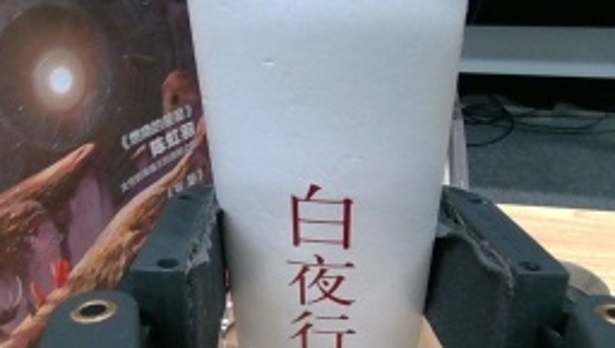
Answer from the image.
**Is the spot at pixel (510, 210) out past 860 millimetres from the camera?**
no

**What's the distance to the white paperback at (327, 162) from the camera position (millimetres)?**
75

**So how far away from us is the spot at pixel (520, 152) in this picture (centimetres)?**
173.7

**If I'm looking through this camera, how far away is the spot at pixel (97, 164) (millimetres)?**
199

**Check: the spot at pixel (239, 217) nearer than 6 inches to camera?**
yes

